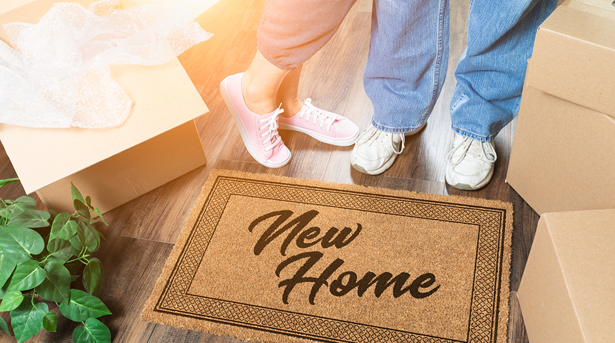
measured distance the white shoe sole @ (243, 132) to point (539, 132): 2.2 feet.
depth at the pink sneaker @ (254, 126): 4.4 feet.
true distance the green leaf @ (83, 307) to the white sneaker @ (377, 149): 2.3 feet.
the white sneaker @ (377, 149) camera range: 4.3 feet.
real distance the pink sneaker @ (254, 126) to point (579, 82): 2.3 feet.
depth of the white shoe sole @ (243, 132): 4.5 feet.
